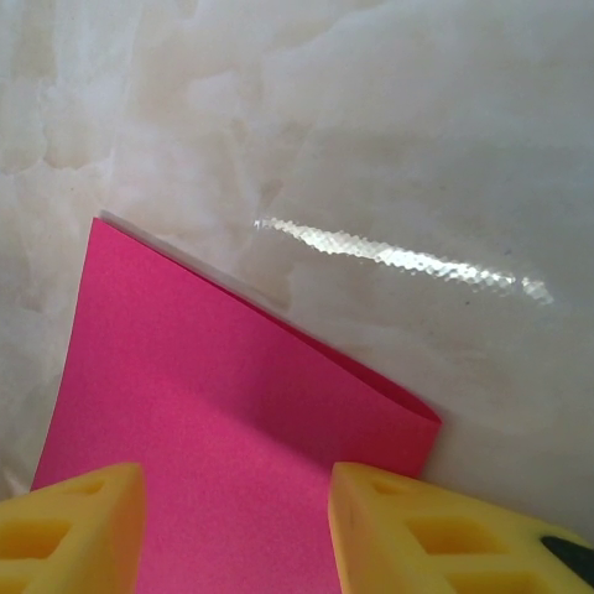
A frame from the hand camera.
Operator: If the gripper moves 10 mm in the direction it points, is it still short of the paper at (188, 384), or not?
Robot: yes
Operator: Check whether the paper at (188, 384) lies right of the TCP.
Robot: no
